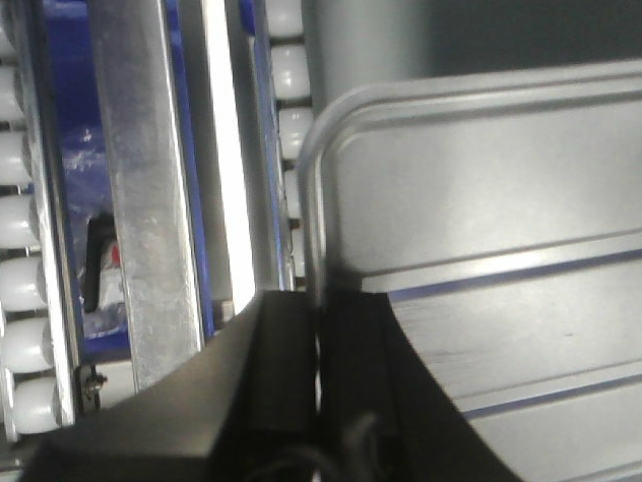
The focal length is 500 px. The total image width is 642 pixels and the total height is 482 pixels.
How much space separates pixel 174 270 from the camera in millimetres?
253

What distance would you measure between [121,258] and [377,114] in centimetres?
18.6

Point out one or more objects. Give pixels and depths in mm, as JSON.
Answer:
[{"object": "silver tray", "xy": [484, 201], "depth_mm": 136}]

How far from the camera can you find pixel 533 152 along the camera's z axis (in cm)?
13.6

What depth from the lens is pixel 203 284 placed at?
26.2cm

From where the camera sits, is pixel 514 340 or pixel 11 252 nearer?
pixel 514 340

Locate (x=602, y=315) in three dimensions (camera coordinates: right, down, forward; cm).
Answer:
(8.7, 2.3, 15.9)

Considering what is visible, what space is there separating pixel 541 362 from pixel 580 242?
0.039 m

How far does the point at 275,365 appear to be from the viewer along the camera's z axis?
0.294ft

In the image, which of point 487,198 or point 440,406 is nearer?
point 440,406

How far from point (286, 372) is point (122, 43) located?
22.2 centimetres

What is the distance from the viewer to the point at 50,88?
0.288m

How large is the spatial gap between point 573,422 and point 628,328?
3.5 centimetres

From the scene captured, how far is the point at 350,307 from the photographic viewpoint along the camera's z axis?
0.354ft

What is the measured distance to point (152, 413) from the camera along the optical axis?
6.6cm

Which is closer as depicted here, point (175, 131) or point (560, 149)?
point (560, 149)

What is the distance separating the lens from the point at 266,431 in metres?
0.075

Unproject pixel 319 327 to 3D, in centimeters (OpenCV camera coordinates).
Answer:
(0.0, 1.8, 10.4)
